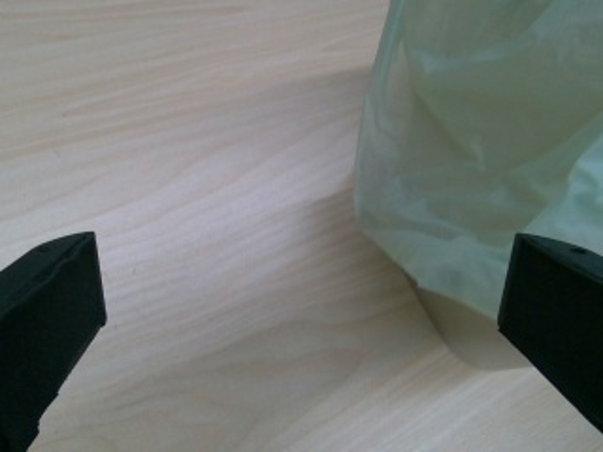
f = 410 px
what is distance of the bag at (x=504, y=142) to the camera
13.8 centimetres.
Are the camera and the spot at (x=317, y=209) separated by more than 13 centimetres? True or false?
True.
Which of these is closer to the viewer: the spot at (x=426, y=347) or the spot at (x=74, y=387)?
The spot at (x=74, y=387).
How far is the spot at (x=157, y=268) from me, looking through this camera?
19.4 centimetres.
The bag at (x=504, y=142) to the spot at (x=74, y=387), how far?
18.9 centimetres.
